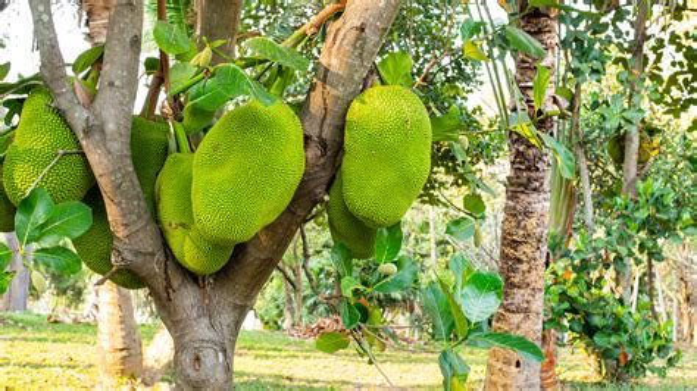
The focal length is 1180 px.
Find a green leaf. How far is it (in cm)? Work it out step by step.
Location: (225, 88)
Endpoints: (188, 93), (259, 85)
Size in the image = sqrt((259 - 188)^2 + (93 - 85)^2) = 71 px
Real size ≈ 15.2 cm
Depth = focal length * real size / size in the image = 1180 * 15.2 / 71 = 252.6 cm
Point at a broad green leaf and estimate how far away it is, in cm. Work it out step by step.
Location: (510, 344)
Endpoints: (472, 335), (543, 354)
Size in the image = sqrt((543 - 472)^2 + (354 - 335)^2) = 73 px
Real size ≈ 15.8 cm
Depth = focal length * real size / size in the image = 1180 * 15.8 / 73 = 255.4 cm
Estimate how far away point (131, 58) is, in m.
2.722
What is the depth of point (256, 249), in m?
2.795
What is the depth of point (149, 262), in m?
2.720
